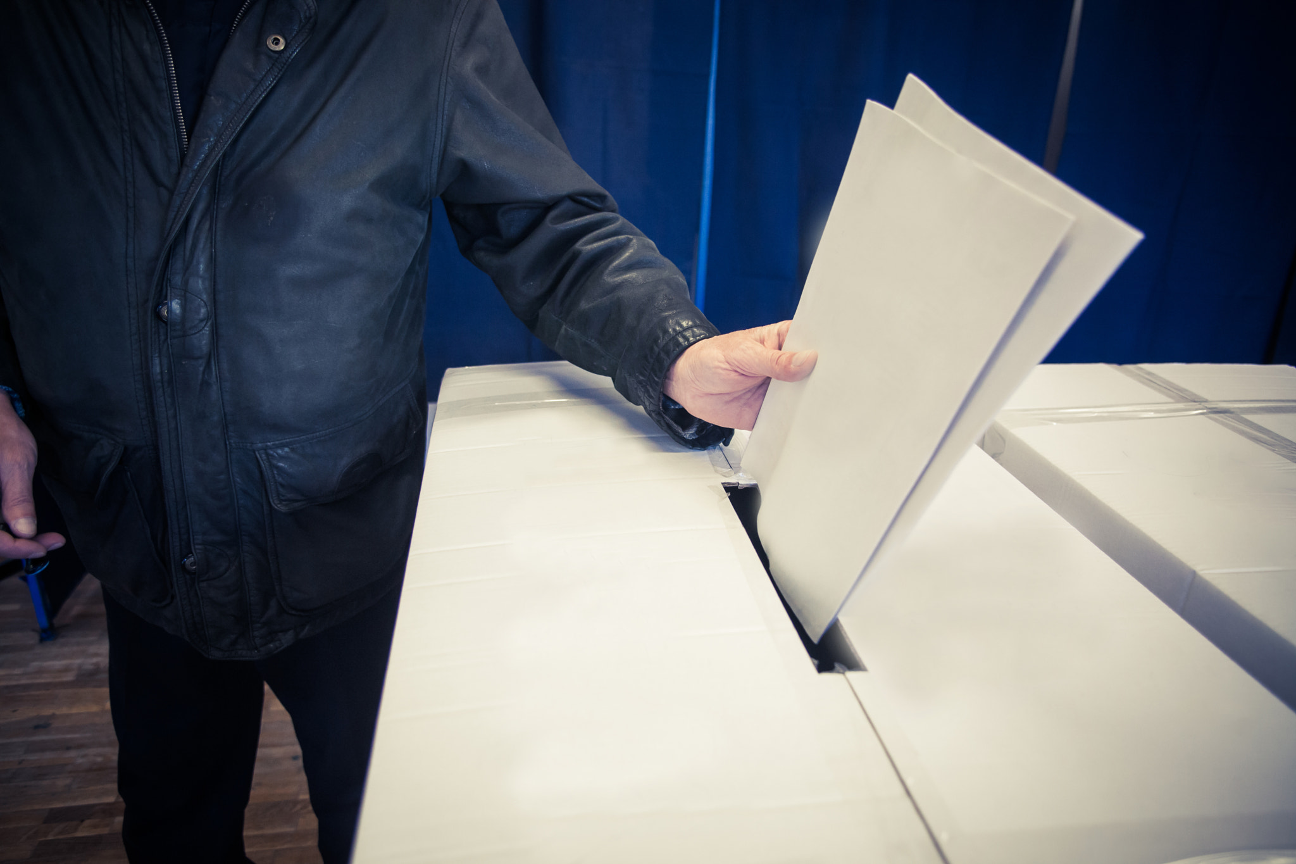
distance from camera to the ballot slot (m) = 0.550
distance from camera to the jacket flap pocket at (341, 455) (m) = 0.697
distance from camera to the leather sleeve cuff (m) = 0.697
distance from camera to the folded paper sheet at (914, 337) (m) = 0.481
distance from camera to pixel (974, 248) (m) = 0.445
